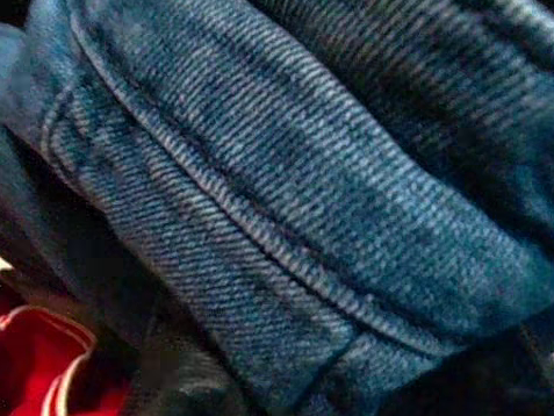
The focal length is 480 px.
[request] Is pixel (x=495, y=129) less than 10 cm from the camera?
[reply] Yes.
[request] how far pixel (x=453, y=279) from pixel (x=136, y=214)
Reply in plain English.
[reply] Measured in 3D, the distance from pixel (x=453, y=279) to pixel (x=136, y=214) is 4 cm.
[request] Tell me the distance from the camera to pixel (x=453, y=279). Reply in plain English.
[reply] From the viewpoint of this photo, pixel (x=453, y=279) is 6 cm away.
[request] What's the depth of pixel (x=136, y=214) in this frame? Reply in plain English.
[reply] The distance between the lens and pixel (x=136, y=214) is 6 cm.
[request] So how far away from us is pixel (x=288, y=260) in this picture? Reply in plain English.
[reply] The image puts pixel (x=288, y=260) at a depth of 6 cm.
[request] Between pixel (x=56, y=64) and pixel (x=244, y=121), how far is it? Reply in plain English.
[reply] Straight-line distance, pixel (x=244, y=121) to pixel (x=56, y=64): 3 cm.
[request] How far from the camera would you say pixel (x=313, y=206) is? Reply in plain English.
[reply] Measured from the camera, pixel (x=313, y=206) is 6 cm away.
